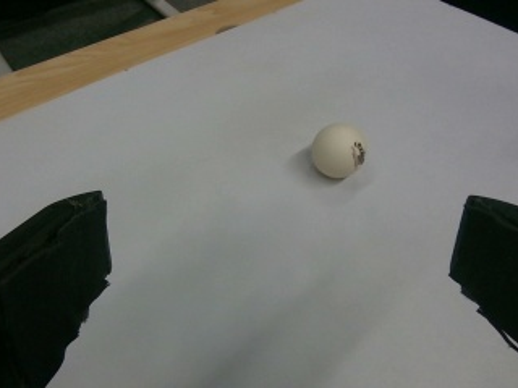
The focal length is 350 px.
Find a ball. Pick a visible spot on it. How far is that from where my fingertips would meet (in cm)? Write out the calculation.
Where the fingertips would meet: at (277, 217), depth: about 11.4 cm
Ball: at (339, 151), depth: about 24.6 cm
Ahead = object depth - fingertip depth = 24.6 - 11.4 = 13.2 cm
Right of the fingertips: about 5.4 cm
Down from the fingertips: about -3.8 cm
Straight-line distance = sqrt(ahead^2 + right^2 + down^2) = sqrt(13.2^2 + 5.4^2 + (-3.8)^2) = 14.8 cm
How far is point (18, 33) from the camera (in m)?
1.510
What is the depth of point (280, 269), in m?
0.225
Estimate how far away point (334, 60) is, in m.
0.370
